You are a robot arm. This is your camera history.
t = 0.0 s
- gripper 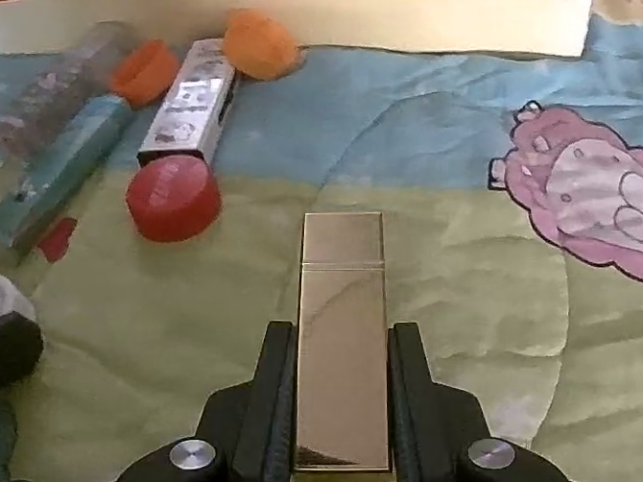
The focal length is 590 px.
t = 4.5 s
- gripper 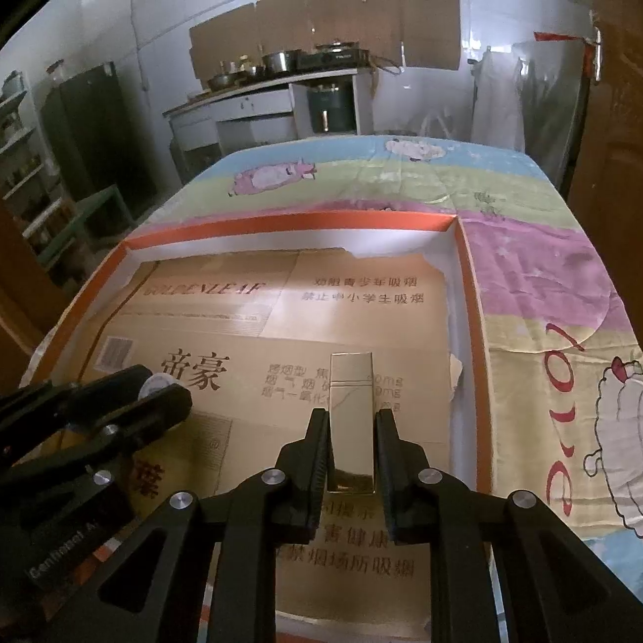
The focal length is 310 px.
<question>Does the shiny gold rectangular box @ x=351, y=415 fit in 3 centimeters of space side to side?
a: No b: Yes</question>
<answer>b</answer>
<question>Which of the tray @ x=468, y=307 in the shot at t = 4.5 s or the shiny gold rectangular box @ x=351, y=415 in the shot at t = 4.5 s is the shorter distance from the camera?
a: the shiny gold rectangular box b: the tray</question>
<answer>a</answer>
